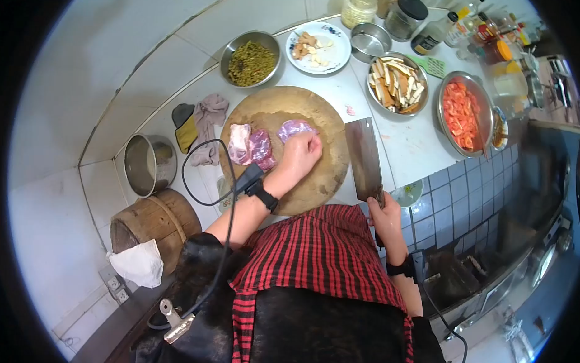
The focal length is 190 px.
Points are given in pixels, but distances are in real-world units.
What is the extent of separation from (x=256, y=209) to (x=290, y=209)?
0.199 meters

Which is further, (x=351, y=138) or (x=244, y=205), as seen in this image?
(x=351, y=138)

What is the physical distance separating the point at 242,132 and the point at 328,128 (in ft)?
0.756

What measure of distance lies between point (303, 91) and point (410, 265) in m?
0.489

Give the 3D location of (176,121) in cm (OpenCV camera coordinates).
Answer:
(-41.8, -21.8, 59.1)

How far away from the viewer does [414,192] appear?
3.312 feet

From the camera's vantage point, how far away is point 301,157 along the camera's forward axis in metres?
0.390

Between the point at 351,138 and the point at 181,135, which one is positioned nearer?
the point at 351,138

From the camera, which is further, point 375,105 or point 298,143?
point 375,105

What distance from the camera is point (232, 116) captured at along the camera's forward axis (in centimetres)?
51.9

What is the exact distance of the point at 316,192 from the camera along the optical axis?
1.710 ft

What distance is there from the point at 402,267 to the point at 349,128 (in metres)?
0.344

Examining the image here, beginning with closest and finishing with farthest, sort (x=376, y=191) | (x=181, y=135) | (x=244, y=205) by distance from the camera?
(x=244, y=205)
(x=376, y=191)
(x=181, y=135)

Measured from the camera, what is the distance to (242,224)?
0.343m

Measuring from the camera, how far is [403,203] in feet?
3.427

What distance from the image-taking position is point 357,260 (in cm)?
26.5

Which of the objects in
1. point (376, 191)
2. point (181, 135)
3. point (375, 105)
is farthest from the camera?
point (181, 135)

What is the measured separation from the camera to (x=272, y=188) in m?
0.373

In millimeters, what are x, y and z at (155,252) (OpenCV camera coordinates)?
(-389, 201, 422)

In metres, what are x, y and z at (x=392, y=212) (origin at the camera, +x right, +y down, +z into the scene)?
(0.217, 0.066, 0.360)

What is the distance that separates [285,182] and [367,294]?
0.256 meters

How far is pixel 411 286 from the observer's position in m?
0.305

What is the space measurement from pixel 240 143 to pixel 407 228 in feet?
4.896
